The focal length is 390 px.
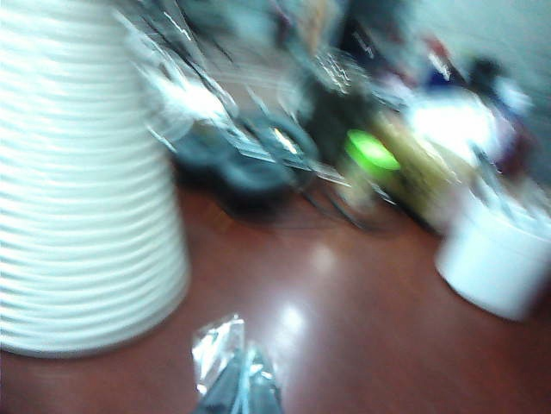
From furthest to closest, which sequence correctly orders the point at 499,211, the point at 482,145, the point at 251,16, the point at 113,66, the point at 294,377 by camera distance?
the point at 251,16, the point at 482,145, the point at 499,211, the point at 294,377, the point at 113,66

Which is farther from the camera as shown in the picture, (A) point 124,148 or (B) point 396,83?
(B) point 396,83

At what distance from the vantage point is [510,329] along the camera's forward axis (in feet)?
1.27

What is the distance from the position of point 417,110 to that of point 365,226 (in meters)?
0.26

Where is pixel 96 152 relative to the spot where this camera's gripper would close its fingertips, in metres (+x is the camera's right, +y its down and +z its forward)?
(-0.096, -0.077, 0.112)

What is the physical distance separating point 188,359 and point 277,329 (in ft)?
0.26

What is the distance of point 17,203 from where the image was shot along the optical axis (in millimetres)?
217

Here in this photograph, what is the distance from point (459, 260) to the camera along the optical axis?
42.7 centimetres

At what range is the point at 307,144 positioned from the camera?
58.0 centimetres

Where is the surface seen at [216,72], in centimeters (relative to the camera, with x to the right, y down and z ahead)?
(-17.1, -35.8, 102.9)

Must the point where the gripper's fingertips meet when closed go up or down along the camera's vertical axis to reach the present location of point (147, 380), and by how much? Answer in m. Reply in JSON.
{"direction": "down", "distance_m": 0.072}

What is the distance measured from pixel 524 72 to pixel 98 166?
146.1cm

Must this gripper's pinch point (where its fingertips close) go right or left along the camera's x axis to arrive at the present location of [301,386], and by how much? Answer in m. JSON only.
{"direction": "right", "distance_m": 0.026}

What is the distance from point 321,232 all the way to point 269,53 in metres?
1.05

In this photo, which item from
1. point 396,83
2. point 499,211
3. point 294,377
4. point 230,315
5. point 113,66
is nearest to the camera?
point 113,66

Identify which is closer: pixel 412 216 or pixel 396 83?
pixel 412 216

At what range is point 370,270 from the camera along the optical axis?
1.391 ft

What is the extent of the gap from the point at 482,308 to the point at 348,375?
0.629ft

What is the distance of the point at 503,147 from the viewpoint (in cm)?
58.2

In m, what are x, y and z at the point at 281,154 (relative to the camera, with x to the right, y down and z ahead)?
(-0.001, -0.079, 0.566)

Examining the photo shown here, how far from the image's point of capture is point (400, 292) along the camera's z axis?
0.40m

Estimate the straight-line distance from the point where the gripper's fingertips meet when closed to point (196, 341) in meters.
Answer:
0.20

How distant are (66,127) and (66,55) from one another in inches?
1.44

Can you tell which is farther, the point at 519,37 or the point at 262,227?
the point at 519,37

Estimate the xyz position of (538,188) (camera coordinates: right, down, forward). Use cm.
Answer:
(32.6, -2.6, 49.7)

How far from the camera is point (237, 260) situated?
39.1 cm

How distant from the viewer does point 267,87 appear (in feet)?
3.24
